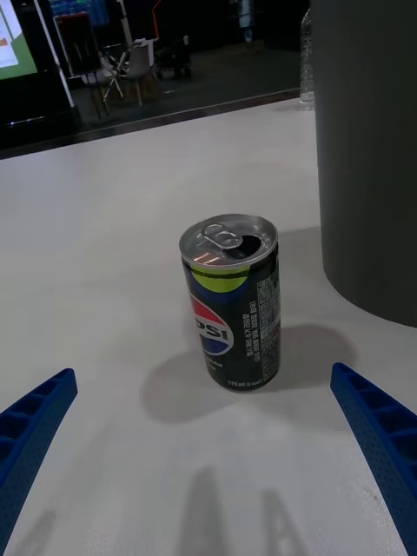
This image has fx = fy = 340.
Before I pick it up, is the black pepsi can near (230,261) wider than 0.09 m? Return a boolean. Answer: false
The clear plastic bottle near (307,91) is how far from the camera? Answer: Roughly 0.709 m.
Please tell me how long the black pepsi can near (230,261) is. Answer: My estimate is 0.114 m.
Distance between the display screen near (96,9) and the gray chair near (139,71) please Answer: roughly 0.839 m
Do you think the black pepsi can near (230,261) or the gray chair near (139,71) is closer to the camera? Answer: The nearer one is the black pepsi can.
